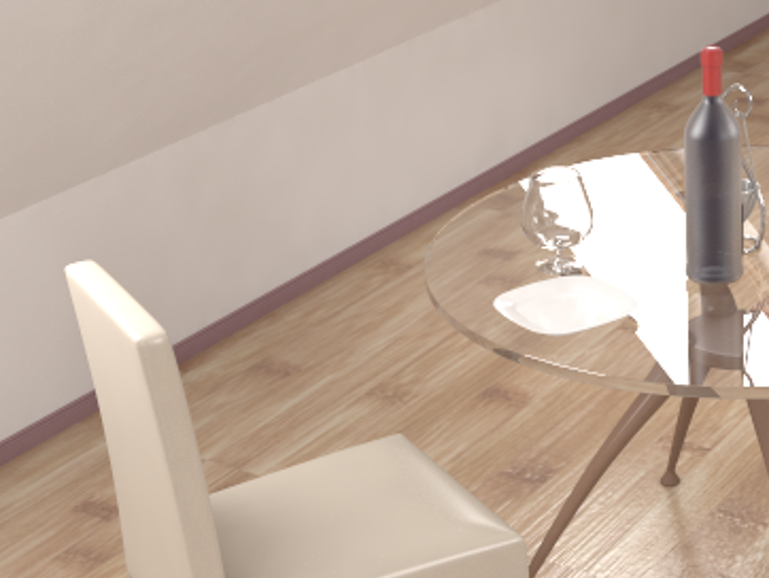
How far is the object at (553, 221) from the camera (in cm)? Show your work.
Endpoints: (557, 166), (557, 276)
Physical size ≈ 20.5 cm
Apparent size = 276 - 166 = 110 px
Focal length ≈ 1880 px
Distance from the camera = focal length · physical size / apparent size = 1880 · 20.5 / 110 = 350.4 cm
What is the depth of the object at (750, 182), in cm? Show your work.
Endpoints: (736, 82), (757, 250)
Physical size ≈ 31.7 cm
Apparent size = √((757 - 736)² + (250 - 82)²) = 169 px
Distance from the camera = focal length · physical size / apparent size = 1880 · 31.7 / 169 = 352.6 cm
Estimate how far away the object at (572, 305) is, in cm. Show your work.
Endpoints: (507, 320), (626, 292)
Physical size ≈ 21.6 cm
Apparent size = √((626 - 507)² + (320 - 292)²) = 122 px
Distance from the camera = focal length · physical size / apparent size = 1880 · 21.6 / 122 = 332.9 cm
